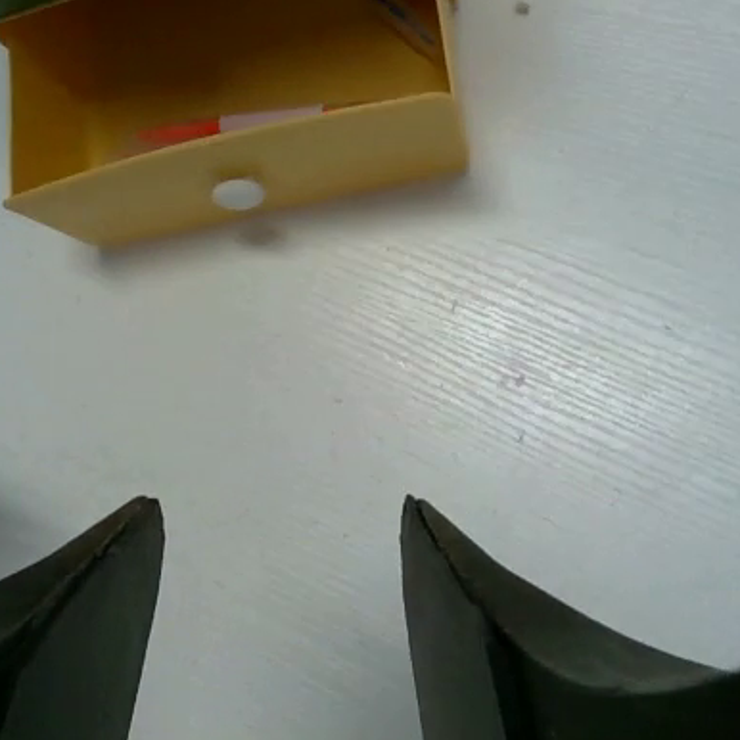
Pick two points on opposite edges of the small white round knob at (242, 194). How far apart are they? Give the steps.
Actual span ≈ 2.1 cm
Opposite edges: (211, 194), (263, 194)
Apparent span = 263 - 211 = 52 px
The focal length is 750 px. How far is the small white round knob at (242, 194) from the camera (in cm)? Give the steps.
Distance from the camera = focal length * actual span / apparent span = 750 * 2.1 / 52 = 30.3 cm
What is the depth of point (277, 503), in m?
0.325
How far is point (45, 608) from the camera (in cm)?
8.9
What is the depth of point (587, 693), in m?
0.055
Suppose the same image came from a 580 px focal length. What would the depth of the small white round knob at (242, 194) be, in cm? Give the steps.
Distance from the camera = focal length * actual span / apparent span = 580 * 2.1 / 52 = 23.4 cm
